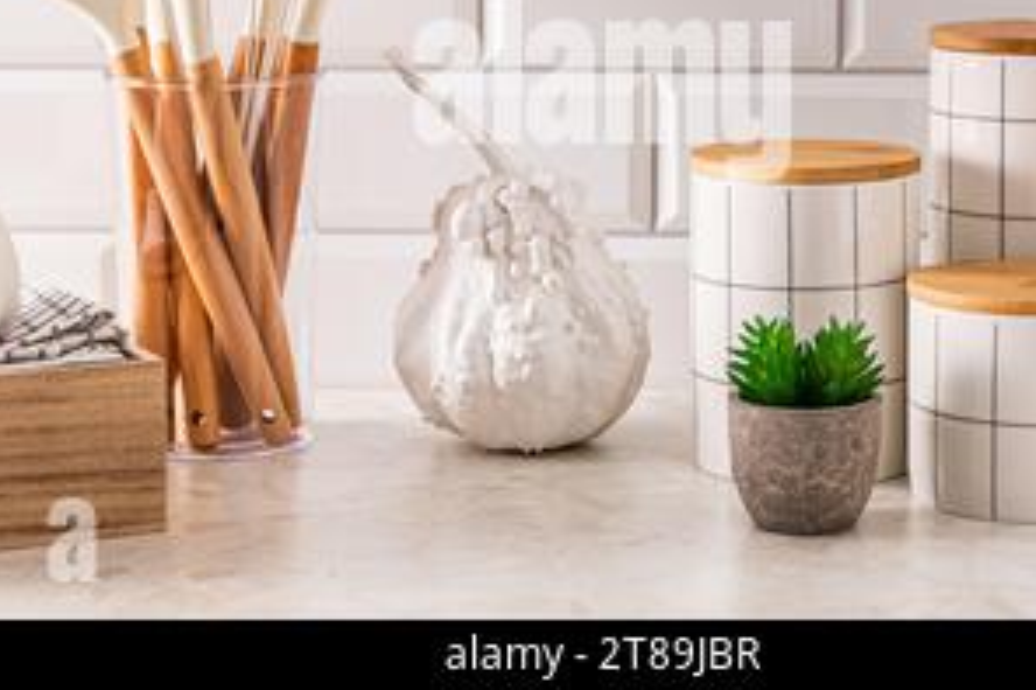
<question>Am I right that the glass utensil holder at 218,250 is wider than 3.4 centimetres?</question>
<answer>yes</answer>
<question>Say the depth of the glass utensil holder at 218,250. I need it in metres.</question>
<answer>1.611</answer>
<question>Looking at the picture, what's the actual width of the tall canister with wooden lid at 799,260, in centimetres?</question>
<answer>9.4</answer>
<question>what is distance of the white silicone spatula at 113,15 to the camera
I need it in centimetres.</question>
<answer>160.5</answer>
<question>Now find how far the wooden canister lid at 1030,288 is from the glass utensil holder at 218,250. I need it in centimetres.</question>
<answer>36.0</answer>
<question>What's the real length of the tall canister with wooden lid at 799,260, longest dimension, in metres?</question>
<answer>0.150</answer>
